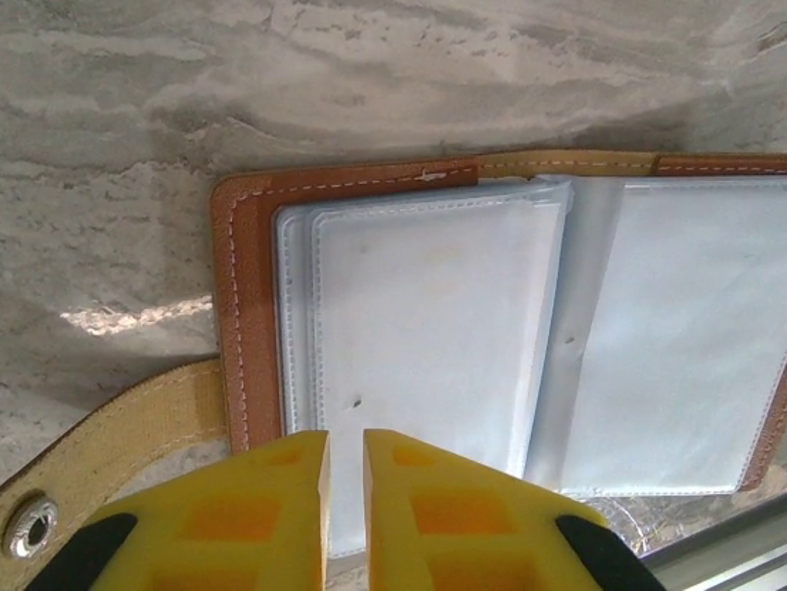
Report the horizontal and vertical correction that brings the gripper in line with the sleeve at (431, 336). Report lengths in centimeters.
Right: 1.9 cm, up: 0.2 cm
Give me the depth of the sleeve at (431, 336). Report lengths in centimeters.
12.2 cm
